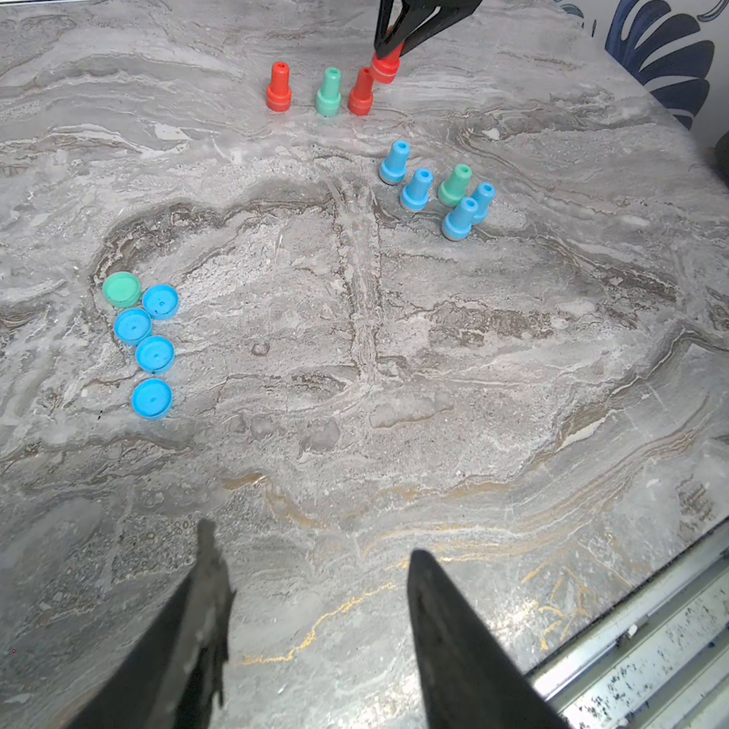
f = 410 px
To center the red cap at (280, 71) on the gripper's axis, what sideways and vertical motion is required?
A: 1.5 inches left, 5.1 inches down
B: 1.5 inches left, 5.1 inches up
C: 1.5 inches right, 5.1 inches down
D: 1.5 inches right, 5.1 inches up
B

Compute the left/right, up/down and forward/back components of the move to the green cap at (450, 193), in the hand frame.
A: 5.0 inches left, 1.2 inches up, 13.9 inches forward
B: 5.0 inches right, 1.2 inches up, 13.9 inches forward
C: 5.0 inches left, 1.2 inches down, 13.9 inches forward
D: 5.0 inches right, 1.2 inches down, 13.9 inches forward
B

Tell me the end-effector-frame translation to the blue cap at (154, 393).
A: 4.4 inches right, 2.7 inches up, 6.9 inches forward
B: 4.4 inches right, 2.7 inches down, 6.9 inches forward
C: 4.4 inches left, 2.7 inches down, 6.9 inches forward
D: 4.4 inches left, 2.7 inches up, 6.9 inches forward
C

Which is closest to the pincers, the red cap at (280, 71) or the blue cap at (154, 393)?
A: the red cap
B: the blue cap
B

